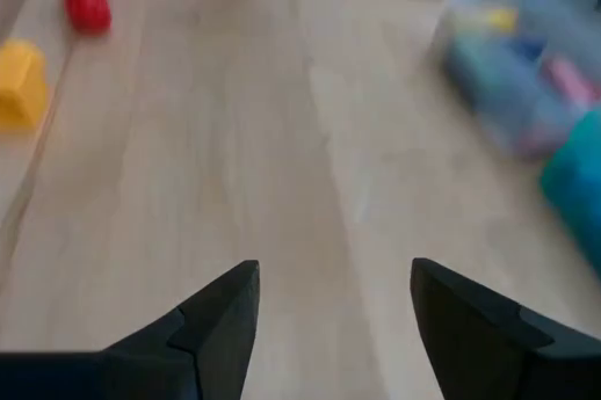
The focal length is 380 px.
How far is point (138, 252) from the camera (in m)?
0.207
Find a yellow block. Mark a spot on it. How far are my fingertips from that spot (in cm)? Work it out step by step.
Where the fingertips would meet: pixel (335, 274), depth ≈ 10.9 cm
Yellow block: pixel (0, 85), depth ≈ 21.5 cm
Forward = object depth - fingertip depth = 21.5 - 10.9 = 10.6 cm
Right of the fingertips ≈ -18.2 cm
Down from the fingertips ≈ -9.1 cm
Distance = √(forward² + right² + down²) = √(10.6² + (-18.2)² + (-9.1)²) = 22.9 cm
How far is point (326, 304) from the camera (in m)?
0.213
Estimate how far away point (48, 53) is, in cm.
28.0
